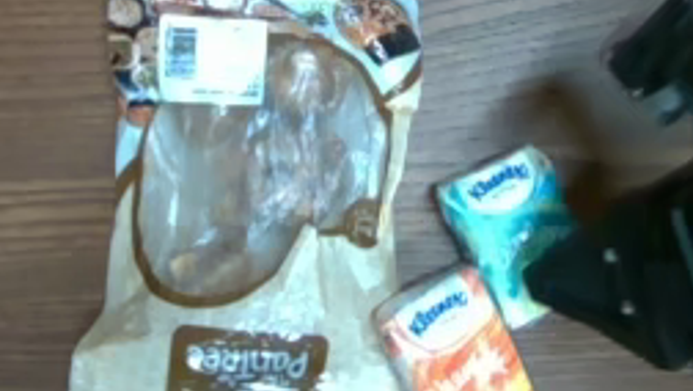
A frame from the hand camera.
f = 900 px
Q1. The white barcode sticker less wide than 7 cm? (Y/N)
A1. Y

